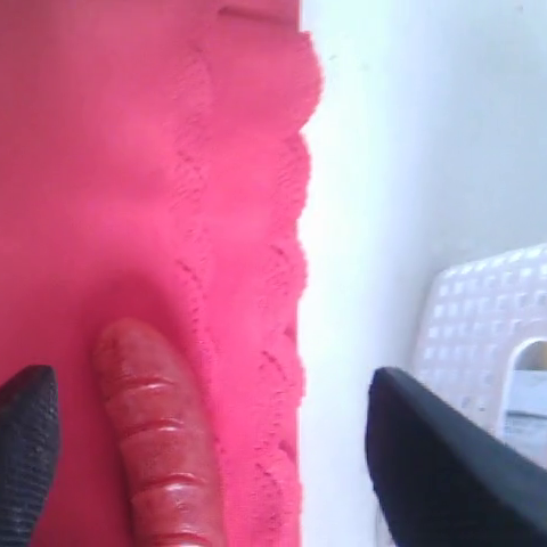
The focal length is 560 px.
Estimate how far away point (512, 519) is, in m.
0.07
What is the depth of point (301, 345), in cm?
21.6
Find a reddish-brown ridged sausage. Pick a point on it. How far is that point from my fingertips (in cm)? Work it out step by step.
Where the fingertips would meet: at (217, 408), depth ~ 12.0 cm
Reddish-brown ridged sausage: at (149, 439), depth ~ 16.3 cm
Forward = object depth - fingertip depth = 16.3 - 12.0 = 4.3 cm
Right of the fingertips ~ -1.9 cm
Down from the fingertips ~ 2.1 cm
Straight-line distance = sqrt(forward**2 + right**2 + down**2) = sqrt(4.3**2 + (-1.9)**2 + 2.1**2) = 5.1 cm
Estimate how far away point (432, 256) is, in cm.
24.4
